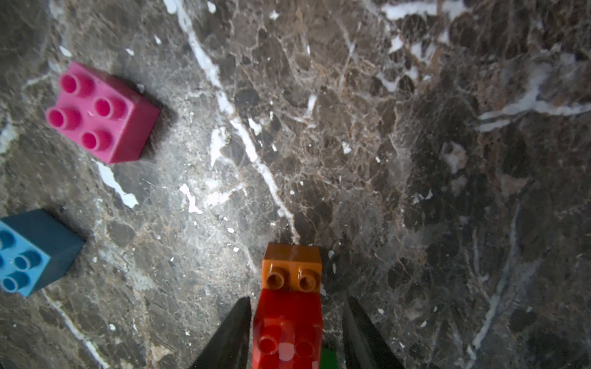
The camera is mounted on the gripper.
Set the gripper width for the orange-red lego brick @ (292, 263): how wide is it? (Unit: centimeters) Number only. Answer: 3.1
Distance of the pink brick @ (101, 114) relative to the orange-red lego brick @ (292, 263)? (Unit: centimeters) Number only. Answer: 11.1
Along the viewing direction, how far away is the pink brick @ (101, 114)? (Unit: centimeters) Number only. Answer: 9.4
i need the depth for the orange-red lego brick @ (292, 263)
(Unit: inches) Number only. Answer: 4.2
